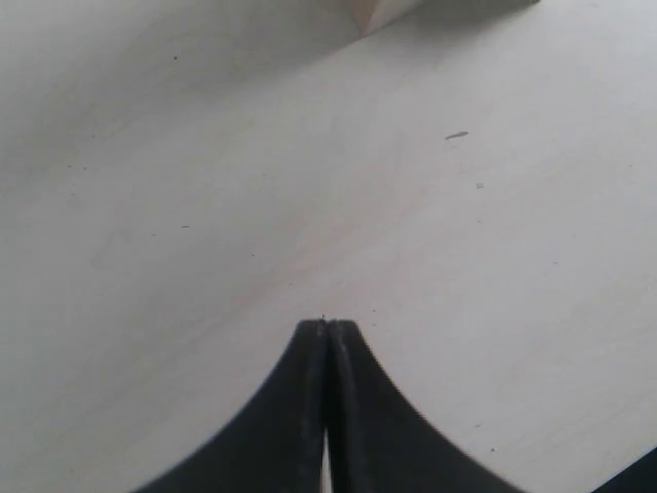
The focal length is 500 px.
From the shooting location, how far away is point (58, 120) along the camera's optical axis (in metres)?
0.28

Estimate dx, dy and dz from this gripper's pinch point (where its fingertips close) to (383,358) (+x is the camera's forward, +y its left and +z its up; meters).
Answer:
(0.167, -0.031, -0.045)

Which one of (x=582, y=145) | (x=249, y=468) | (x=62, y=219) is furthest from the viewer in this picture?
(x=582, y=145)

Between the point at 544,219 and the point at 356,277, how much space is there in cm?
11.6

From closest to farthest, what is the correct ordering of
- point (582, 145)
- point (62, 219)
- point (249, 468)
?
point (249, 468) < point (62, 219) < point (582, 145)

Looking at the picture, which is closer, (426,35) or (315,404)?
(315,404)

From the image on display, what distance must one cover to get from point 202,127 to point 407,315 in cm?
15.7

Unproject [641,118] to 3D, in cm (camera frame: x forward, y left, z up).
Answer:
(30.4, -18.7, 6.3)

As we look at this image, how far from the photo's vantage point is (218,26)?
288 mm

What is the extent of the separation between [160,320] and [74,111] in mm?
124

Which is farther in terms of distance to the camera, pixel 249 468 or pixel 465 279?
pixel 465 279

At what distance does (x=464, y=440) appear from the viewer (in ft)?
0.94

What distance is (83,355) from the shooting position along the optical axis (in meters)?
0.28

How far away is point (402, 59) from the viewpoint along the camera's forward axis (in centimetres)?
29.5

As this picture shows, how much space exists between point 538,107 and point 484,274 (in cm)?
10.4

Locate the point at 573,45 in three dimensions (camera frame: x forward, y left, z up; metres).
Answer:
(0.303, -0.146, 0.106)

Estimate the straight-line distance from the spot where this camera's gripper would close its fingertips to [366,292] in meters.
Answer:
0.17

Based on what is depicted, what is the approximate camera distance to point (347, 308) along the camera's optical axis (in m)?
0.29

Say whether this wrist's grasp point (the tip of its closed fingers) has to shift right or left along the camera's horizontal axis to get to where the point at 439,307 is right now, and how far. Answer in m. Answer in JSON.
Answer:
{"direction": "right", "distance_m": 0.063}

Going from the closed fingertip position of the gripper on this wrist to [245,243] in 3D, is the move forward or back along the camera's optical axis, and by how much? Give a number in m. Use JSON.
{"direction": "forward", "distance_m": 0.164}

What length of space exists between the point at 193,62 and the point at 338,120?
3.45 inches

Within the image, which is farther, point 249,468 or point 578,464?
point 578,464

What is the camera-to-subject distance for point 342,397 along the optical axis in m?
0.08

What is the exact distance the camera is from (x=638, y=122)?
304 millimetres

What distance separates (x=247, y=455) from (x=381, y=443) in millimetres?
18

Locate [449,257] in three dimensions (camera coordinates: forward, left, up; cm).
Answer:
(29.2, -7.1, -1.9)

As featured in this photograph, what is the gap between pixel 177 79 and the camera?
0.28m
